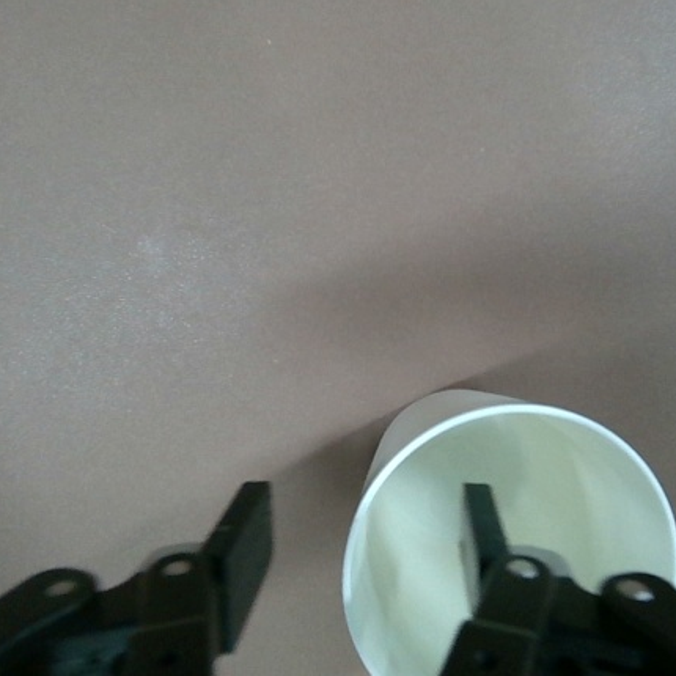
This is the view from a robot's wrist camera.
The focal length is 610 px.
Prompt: whats the distance gripper tips -> the cup
(Unit: mm) No need to be exact. Answer in JSON.
Response: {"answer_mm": 65}

